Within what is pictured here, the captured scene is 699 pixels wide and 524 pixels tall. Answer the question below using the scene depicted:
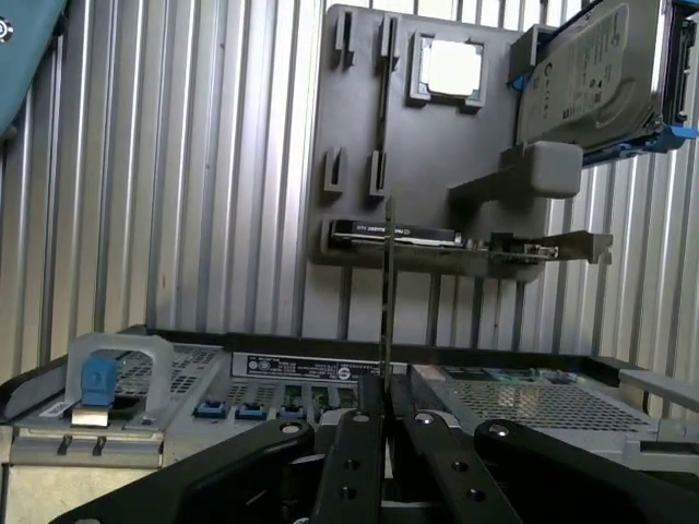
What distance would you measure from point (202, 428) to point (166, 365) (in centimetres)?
4.3

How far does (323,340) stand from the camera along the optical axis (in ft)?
1.166

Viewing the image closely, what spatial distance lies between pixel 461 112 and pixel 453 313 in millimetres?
176

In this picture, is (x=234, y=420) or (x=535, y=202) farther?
(x=535, y=202)

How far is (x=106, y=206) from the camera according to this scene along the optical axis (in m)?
0.346

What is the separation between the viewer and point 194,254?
356mm

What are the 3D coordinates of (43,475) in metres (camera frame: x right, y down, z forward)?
(-0.136, 0.093, 0.189)

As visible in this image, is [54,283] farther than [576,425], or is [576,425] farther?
[54,283]

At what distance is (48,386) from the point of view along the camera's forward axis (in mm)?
213

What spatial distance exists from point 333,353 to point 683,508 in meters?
0.292

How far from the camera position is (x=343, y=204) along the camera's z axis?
360 millimetres

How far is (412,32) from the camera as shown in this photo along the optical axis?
0.361 metres

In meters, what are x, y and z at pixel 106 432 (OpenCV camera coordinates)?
(-0.109, 0.075, 0.192)

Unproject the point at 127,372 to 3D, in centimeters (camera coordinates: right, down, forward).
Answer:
(-13.9, 6.7, 26.8)

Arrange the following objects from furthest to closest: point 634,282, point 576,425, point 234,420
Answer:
point 634,282 → point 576,425 → point 234,420

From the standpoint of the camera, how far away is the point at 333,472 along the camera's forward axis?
8.3 cm

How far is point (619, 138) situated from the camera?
255 millimetres

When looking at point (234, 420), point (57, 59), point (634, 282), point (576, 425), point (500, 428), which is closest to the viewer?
point (500, 428)

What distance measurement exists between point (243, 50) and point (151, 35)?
73mm

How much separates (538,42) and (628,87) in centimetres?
12.2

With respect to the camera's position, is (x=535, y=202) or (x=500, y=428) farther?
(x=535, y=202)

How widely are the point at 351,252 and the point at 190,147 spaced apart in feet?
0.517

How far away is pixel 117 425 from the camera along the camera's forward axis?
196 millimetres
